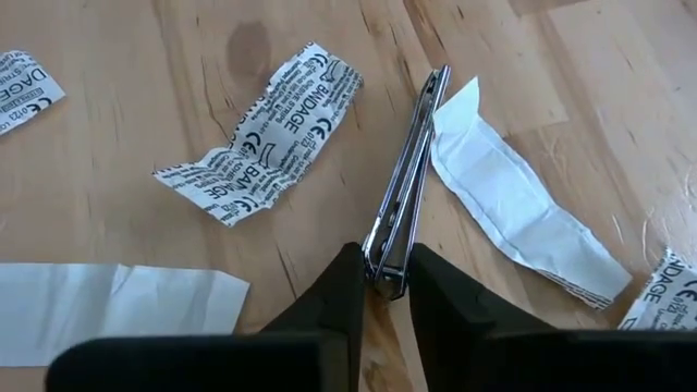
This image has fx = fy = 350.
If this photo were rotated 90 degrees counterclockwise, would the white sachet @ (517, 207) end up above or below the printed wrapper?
above

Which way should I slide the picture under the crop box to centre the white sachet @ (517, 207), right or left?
left

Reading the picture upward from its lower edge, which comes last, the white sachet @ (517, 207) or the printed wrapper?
the printed wrapper

